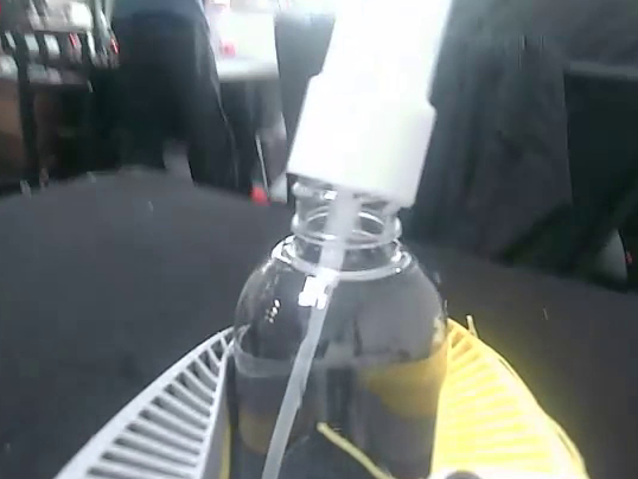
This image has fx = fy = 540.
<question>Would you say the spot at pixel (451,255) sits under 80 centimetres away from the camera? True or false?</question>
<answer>True.</answer>
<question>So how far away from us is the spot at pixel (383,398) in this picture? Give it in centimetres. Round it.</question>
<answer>Somewhere near 9 centimetres.</answer>
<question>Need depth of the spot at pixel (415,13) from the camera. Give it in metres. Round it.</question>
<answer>Maybe 0.08 metres.</answer>
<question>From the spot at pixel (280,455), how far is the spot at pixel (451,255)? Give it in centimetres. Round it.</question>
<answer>Estimated: 37 centimetres.</answer>
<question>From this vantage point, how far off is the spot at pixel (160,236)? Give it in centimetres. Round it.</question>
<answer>Maybe 41 centimetres.</answer>
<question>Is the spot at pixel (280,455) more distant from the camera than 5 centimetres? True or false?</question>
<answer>True.</answer>
